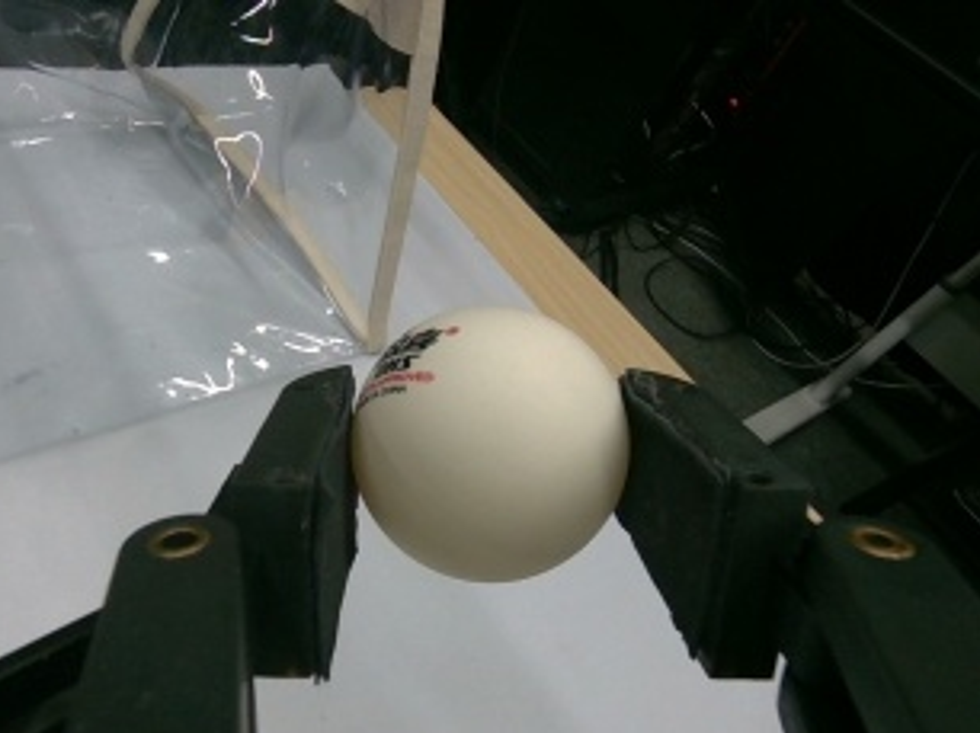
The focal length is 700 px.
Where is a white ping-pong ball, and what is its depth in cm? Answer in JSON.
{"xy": [491, 440], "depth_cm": 8.5}
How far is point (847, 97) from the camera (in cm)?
145.1
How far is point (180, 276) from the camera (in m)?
0.355
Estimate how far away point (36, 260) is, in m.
0.332
